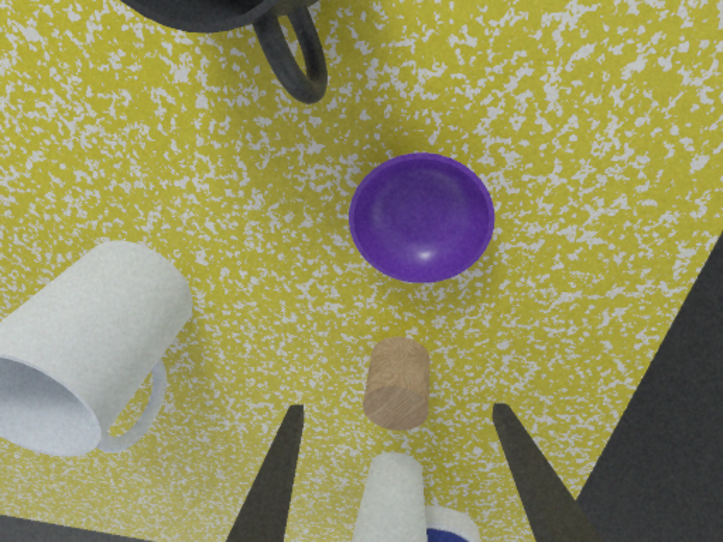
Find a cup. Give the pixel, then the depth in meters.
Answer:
[393, 501], 0.367 meters

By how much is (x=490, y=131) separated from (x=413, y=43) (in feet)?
0.20

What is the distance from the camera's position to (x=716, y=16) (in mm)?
204

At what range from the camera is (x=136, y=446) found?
1.525ft

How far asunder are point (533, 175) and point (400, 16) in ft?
0.36

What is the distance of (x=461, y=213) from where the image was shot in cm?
26.8

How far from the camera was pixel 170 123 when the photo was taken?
0.27 m

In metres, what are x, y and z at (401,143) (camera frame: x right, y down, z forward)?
(0.023, -0.072, 0.255)

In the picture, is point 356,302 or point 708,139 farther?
point 356,302

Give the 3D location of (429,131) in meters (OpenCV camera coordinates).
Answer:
(0.038, -0.077, 0.250)

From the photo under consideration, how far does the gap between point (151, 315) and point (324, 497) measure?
28.6 centimetres

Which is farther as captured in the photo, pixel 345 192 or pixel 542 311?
pixel 542 311

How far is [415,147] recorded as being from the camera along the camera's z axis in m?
0.26

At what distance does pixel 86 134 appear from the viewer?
280 mm

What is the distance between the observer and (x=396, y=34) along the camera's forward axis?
0.741 feet

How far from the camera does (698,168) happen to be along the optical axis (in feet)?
0.79

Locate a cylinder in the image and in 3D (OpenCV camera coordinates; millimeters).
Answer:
[397,384], at (24, 74, 295)

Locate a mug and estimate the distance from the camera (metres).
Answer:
[89, 350], 0.250 metres

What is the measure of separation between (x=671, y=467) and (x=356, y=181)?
6.268 ft

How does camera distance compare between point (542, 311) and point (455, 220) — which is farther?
point (542, 311)

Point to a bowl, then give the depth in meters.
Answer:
(421,218), 0.274 meters
